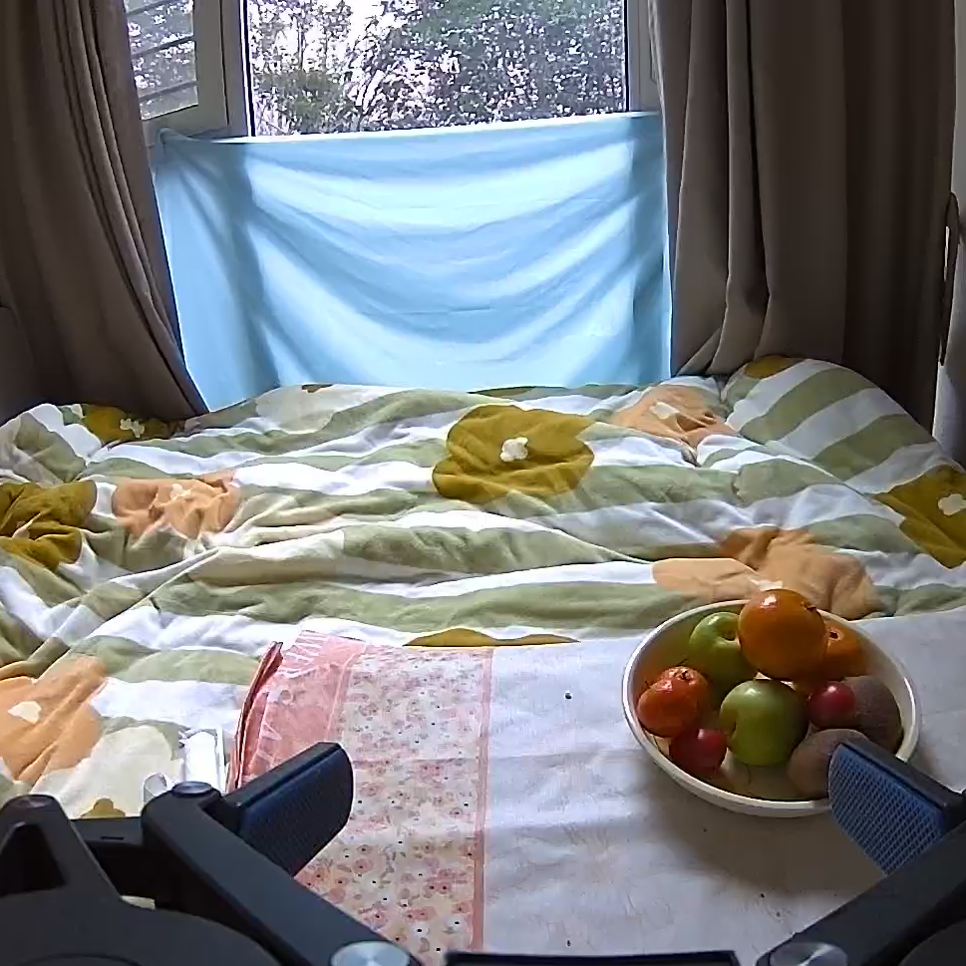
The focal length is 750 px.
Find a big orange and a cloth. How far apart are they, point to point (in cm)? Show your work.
Big orange: pixel (781, 627), depth ≈ 44.2 cm
Cloth: pixel (803, 20), depth ≈ 104.9 cm
Gap in the image plane ≈ 110.2 cm
Depth gap = 104.9 - 44.2 = 60.7 cm
Total distance = √(gap in the image plane² + depth gap²) = √(110.2² + 60.7²) = 125.8 cm
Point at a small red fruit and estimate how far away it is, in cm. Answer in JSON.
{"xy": [698, 749], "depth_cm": 44.1}
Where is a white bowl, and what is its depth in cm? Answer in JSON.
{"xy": [776, 799], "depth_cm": 43.0}
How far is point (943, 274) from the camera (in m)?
1.36
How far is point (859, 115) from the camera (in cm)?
121.0
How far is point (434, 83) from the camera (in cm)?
132.5
